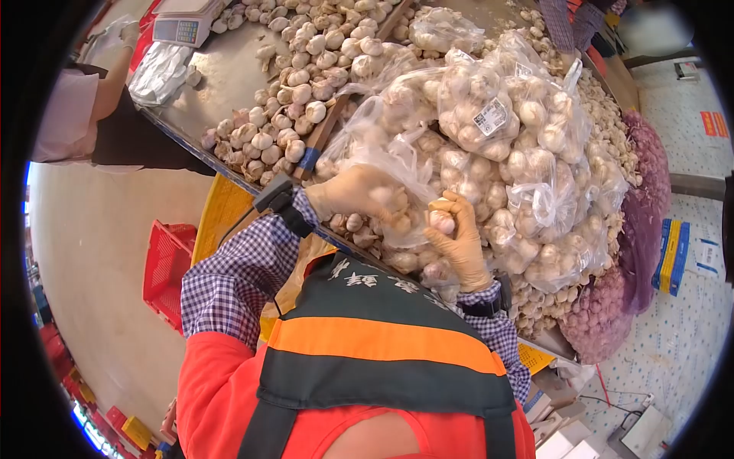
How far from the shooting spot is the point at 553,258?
36.5 cm

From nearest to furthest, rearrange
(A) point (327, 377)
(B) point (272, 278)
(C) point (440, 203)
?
(A) point (327, 377), (B) point (272, 278), (C) point (440, 203)

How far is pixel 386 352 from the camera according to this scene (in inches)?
7.64

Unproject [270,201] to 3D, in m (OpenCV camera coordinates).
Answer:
(-0.165, -0.041, 0.312)

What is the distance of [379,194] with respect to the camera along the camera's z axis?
38.0 centimetres

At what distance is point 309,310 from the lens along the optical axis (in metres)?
0.23

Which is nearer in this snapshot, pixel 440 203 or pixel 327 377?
pixel 327 377

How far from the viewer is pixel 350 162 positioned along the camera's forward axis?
394mm

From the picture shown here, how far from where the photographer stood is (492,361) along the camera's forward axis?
0.22 metres

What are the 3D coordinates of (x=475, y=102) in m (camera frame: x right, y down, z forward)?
(0.138, -0.192, 0.301)

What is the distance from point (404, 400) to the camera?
15.3cm

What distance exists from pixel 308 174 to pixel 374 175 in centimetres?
15.1

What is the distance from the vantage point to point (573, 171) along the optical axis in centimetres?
34.5

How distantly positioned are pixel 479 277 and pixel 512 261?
0.400 ft

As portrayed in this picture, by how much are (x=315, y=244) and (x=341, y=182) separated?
462 millimetres

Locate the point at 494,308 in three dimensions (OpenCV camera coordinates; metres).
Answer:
(0.182, 0.131, 0.346)

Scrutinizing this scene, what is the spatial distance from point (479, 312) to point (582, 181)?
13.17 inches

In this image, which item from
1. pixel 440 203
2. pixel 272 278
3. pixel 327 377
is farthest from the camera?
pixel 440 203

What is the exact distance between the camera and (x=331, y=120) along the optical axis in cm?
42.3

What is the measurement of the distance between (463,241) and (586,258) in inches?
11.79

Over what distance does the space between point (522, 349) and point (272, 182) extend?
43.08 inches
